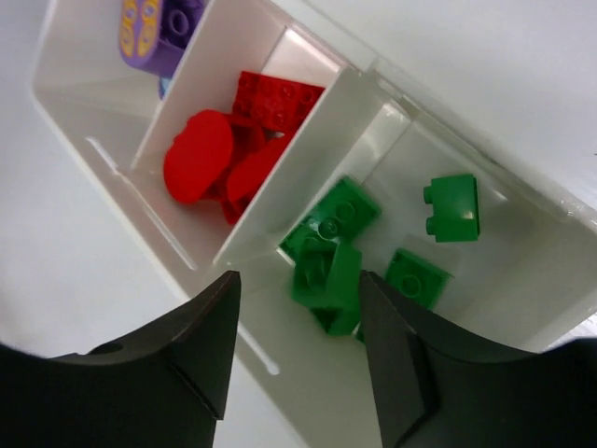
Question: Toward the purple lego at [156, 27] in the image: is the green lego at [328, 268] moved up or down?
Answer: up

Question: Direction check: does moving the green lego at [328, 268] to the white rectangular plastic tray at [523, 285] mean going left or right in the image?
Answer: right

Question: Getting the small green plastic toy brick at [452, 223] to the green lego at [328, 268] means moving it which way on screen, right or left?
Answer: left

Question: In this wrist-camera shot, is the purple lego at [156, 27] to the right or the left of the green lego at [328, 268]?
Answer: left

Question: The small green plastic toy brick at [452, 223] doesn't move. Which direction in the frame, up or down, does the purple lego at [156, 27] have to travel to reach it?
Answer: down

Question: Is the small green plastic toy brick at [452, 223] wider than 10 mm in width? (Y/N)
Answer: Y

